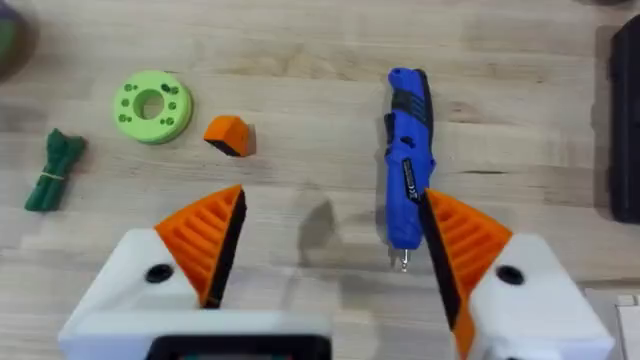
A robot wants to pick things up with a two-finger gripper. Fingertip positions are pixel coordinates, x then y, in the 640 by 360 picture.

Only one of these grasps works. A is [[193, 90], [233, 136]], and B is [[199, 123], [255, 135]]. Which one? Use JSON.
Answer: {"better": "B", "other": "finger_hits_object"}

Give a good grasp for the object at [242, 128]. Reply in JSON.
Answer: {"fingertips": [[199, 125], [254, 142]]}

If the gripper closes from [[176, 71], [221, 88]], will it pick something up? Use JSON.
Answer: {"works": false, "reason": "slips"}

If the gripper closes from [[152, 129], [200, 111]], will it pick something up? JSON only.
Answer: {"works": false, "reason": "finger_hits_object"}

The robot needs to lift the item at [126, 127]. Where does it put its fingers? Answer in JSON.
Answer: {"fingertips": [[157, 108], [182, 74]]}

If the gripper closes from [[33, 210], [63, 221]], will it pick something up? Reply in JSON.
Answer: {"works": false, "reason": "slips"}

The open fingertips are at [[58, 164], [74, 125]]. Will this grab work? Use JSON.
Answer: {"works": false, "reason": "finger_hits_object"}

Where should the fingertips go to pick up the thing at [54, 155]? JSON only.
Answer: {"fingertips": [[37, 170], [77, 177]]}

